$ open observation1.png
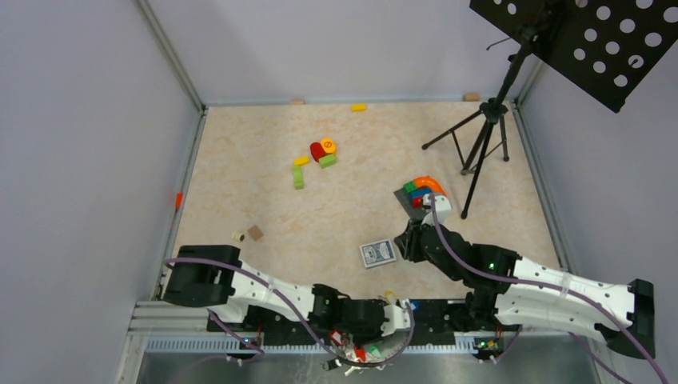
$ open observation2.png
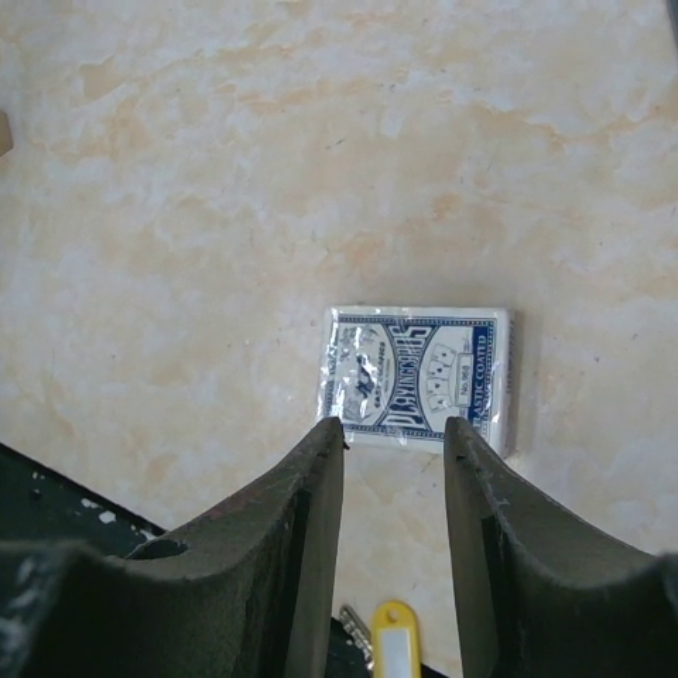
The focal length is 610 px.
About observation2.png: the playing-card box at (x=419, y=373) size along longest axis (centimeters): 8.9
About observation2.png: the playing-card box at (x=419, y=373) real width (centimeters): 6.3
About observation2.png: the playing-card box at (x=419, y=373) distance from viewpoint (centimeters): 27.4
